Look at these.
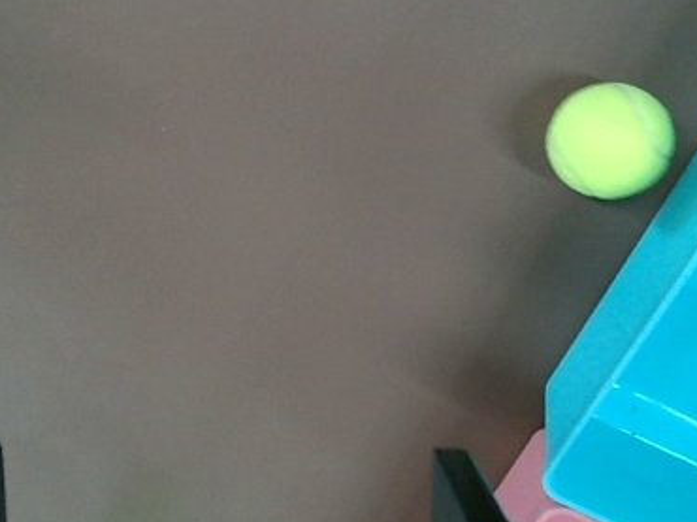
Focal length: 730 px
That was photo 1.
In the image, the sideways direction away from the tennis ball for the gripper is left.
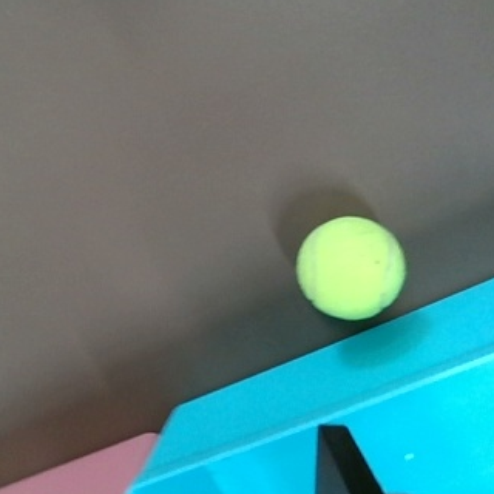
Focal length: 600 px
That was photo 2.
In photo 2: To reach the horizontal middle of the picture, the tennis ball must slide left.
